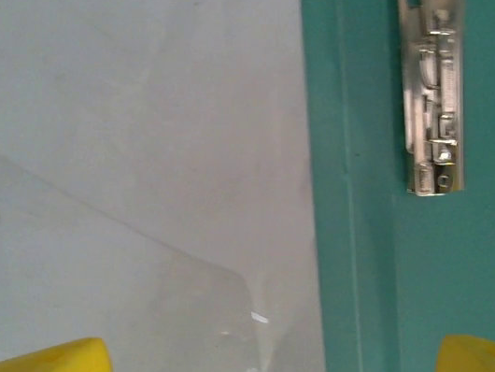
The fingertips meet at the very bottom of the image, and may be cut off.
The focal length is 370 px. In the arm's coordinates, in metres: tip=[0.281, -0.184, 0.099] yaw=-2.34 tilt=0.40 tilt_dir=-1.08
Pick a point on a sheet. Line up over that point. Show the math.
Sheet: at (136, 181)
Where the gripper would land: (250, 281)
Offset right in the image ≈ -0.051 m
Offset up in the image ≈ 0.047 m
Image right, in the arm's axes = (cos(yaw), sin(yaw)) = (cos(-2.34), sin(-2.34)) = (-0.696, -0.718)
Image up, in the arm's axes = (-sin(yaw), cos(yaw)) = (0.718, -0.696)
Move = offset right * image right + offset up * image up = -0.051 * (-0.696, -0.718) + 0.047 * (0.718, -0.696) = (0.069, 0.004) m
Target = tip + move = (0.281, -0.184) + (0.069, 0.004) = (0.350, -0.180) m
Length of the move = sqrt(0.069^2 + 0.004^2) = 0.069 m
Lined up already (within 0.02 m)? 0.069 >= 0.02, so no
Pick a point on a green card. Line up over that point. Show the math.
Green card: at (490, 276)
Where the gripper would land: (250, 281)
Offset right in the image ≈ 0.122 m
Offset up in the image ≈ -0.003 m
Image right, in the arm's axes = (cos(yaw), sin(yaw)) = (cos(-2.34), sin(-2.34)) = (-0.696, -0.718)
Image up, in the arm's axes = (-sin(yaw), cos(yaw)) = (0.718, -0.696)
Move = offset right * image right + offset up * image up = 0.122 * (-0.696, -0.718) + (-0.003) * (0.718, -0.696) = (-0.087, -0.086) m
Target = tip + move = (0.281, -0.184) + (-0.087, -0.086) = (0.194, -0.270) m
Length of the move = sqrt((-0.087)^2 + (-0.086)^2) = 0.122 m
Lined up already (within 0.02 m)? 0.122 >= 0.02, so no
